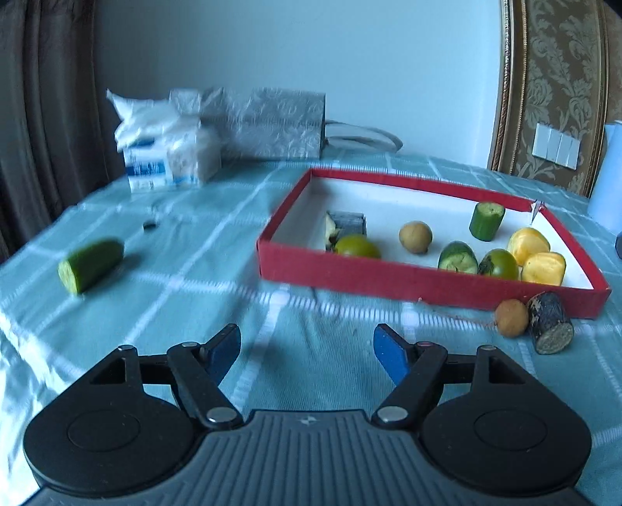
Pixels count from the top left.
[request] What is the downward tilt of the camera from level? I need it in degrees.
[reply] 34
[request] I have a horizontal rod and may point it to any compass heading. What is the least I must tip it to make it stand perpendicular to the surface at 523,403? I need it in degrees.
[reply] 68
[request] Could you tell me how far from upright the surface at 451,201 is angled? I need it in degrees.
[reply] 35
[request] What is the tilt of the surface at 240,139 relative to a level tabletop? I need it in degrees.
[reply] 64
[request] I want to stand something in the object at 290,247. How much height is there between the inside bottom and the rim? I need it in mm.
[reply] 31
